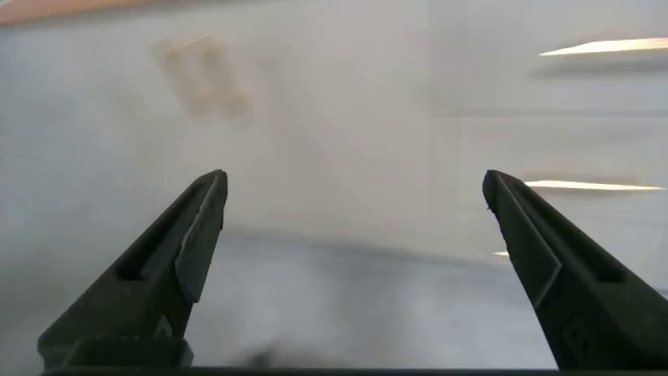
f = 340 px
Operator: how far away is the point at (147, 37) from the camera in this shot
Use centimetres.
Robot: Estimated at 54.9 cm.
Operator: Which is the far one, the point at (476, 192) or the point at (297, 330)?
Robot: That would be the point at (297, 330).
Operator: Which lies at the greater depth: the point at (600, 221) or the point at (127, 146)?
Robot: The point at (127, 146) is the more distant one.
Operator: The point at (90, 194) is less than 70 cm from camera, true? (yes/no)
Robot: no
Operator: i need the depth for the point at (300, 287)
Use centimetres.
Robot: Estimated at 97.3 cm.
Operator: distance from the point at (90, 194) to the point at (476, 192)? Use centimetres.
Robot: ~89.2 cm
